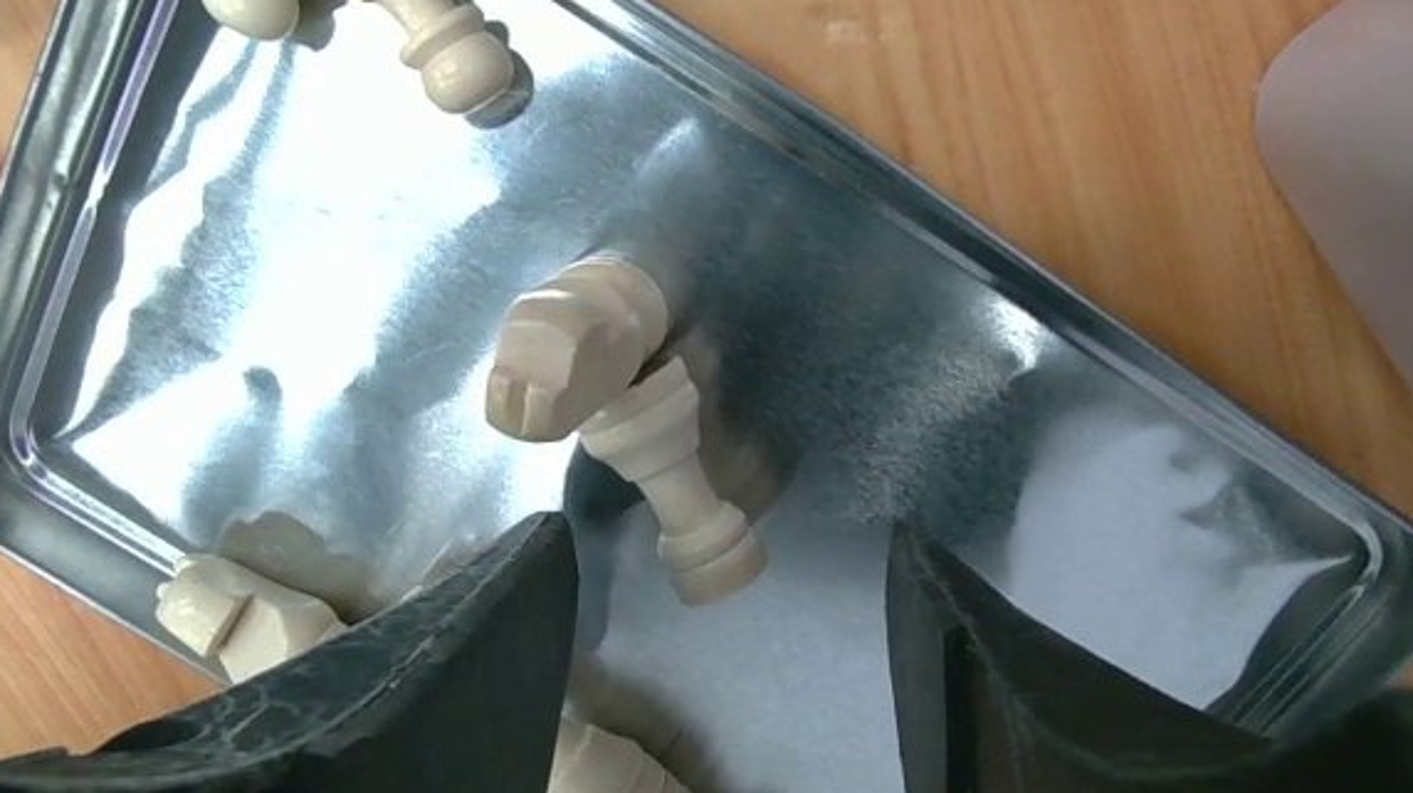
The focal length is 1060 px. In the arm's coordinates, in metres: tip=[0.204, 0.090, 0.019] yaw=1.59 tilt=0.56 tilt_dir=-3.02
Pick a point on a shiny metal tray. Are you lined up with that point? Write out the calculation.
Shiny metal tray: pixel (272, 240)
Spot straight below the gripper: (725, 549)
Offset right in the image ~ -0.065 m
Offset up in the image ~ 0.042 m
Image right, in the arm's axes = (cos(yaw), sin(yaw)) = (cos(1.59), sin(1.59)) = (-0.019, 1.000)
Image up, in the arm's axes = (-sin(yaw), cos(yaw)) = (-1.000, -0.019)
Move = offset right * image right + offset up * image up = -0.065 * (-0.019, 1.000) + 0.042 * (-1.000, -0.019) = (-0.041, -0.066) m
Goal = tip + move = (0.204, 0.090) + (-0.041, -0.066) = (0.163, 0.024) m
Length of the move = sqrt((-0.041)**2 + (-0.066)**2) = 0.078 m
Lined up (within 0.02 m)? 0.078 >= 0.02, so no
